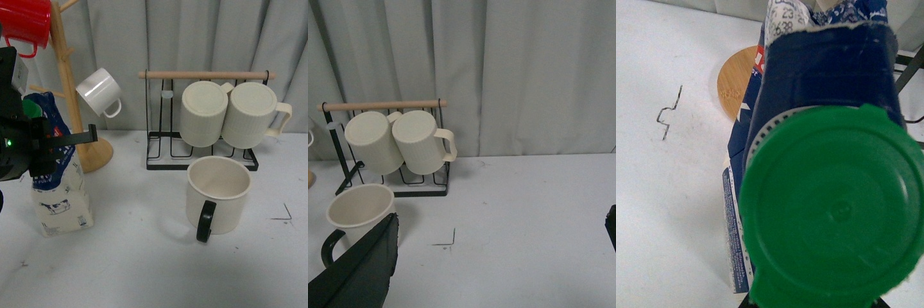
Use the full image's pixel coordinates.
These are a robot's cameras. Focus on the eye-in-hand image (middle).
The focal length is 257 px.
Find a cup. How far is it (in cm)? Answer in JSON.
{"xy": [359, 208], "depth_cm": 41.7}
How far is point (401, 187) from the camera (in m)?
0.538
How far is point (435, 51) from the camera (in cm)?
46.9
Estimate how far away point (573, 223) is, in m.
0.446
